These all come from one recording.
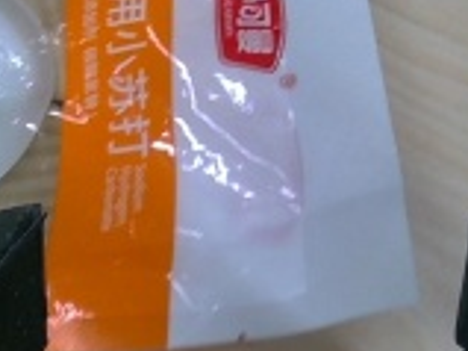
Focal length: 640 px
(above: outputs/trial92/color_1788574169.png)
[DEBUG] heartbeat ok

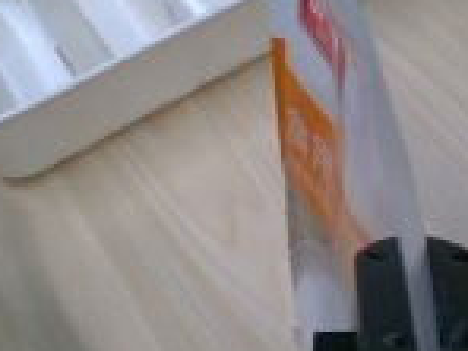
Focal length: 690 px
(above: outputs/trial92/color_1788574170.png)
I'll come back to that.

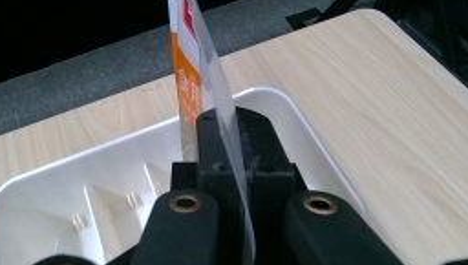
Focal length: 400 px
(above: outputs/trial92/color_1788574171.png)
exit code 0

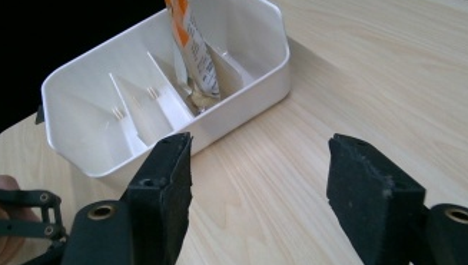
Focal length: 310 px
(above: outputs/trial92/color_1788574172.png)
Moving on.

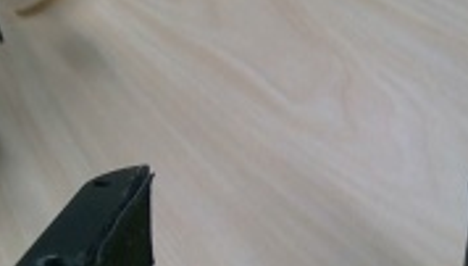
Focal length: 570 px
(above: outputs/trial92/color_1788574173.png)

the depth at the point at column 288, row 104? 23.7 centimetres or so.
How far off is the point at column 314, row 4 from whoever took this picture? I'd estimate 26.6 centimetres.
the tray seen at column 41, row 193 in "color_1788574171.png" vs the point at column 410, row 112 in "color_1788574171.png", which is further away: I think the point at column 410, row 112 in "color_1788574171.png".
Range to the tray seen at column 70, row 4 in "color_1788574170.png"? Its depth is about 41.5 centimetres.
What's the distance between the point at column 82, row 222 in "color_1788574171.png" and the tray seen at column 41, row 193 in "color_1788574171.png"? They're about 5.9 centimetres apart.
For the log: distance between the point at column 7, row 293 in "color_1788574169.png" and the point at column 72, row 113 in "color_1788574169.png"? Best guess: 12.2 centimetres.
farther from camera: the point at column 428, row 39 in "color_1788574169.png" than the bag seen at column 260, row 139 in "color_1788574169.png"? Yes
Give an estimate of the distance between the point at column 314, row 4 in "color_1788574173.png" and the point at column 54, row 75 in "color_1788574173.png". They're about 14.8 centimetres apart.
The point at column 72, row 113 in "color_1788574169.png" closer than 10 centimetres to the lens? No
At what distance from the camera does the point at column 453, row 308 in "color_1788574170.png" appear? Roughly 8.3 centimetres.
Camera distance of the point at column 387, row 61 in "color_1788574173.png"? About 22.8 centimetres.
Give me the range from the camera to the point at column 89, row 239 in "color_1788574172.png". About 5.8 centimetres from the camera.
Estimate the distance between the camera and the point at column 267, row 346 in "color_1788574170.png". 28.1 centimetres.
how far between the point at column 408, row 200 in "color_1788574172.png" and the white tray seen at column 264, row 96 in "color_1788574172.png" Around 24.5 centimetres, point to point.
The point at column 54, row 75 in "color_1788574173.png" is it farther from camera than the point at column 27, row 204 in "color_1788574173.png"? Yes
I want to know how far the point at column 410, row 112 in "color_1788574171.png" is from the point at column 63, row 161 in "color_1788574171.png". 33.2 centimetres
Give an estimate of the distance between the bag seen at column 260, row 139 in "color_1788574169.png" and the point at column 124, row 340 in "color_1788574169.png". I'd say 6.7 centimetres.
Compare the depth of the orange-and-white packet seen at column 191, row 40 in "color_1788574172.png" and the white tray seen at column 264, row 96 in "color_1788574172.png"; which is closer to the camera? The orange-and-white packet is the nearer one.
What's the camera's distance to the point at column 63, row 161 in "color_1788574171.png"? It's roughly 28.0 centimetres from the lens.
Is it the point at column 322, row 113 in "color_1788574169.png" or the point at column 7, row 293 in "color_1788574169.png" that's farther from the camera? The point at column 322, row 113 in "color_1788574169.png" is deeper.
